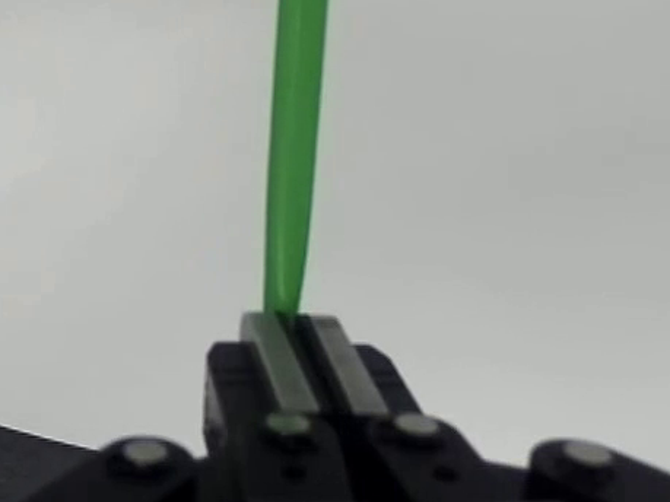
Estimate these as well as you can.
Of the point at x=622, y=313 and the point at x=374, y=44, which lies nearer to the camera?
the point at x=374, y=44
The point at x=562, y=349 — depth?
618 mm
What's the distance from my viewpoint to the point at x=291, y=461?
119 mm
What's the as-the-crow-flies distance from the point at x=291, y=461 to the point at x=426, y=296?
451 mm
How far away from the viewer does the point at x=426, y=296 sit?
566 mm
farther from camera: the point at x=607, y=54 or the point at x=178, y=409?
the point at x=178, y=409
